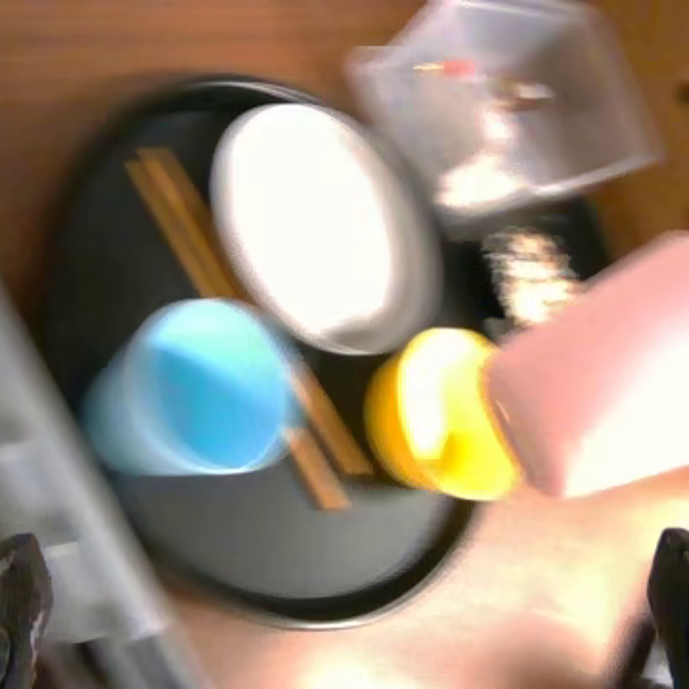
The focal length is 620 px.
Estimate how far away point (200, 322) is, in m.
0.276
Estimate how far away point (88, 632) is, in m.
0.233
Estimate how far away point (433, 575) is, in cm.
42.0
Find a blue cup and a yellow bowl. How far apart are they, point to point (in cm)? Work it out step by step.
Blue cup: at (188, 412), depth ≈ 30.1 cm
Yellow bowl: at (435, 437), depth ≈ 43.9 cm
Difference across the image ≈ 14.1 cm
Depth difference = 43.9 - 30.1 = 13.8 cm
Total distance = √(difference across the image² + depth difference²) = √(14.1² + 13.8²) = 19.7 cm
